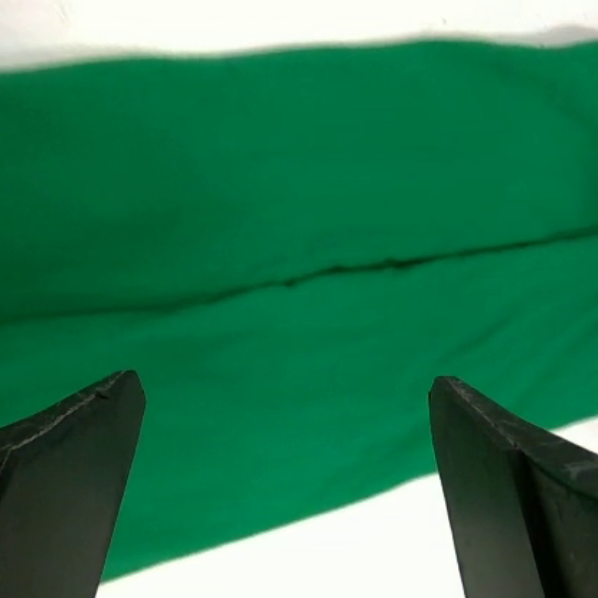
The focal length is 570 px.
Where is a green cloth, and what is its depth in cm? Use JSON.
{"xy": [296, 235], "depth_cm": 22.9}
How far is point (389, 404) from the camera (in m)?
0.279
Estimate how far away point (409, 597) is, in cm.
33.3
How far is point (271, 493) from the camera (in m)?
0.268
